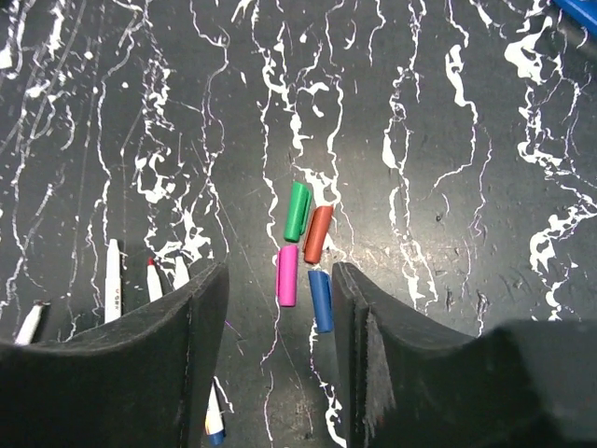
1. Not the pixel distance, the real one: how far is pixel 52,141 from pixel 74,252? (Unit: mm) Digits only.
99
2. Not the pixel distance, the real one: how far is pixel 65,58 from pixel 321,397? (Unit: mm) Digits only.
351
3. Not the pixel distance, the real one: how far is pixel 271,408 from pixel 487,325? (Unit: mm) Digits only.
155
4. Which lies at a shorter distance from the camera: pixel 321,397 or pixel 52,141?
pixel 321,397
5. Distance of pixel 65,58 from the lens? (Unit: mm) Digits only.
319
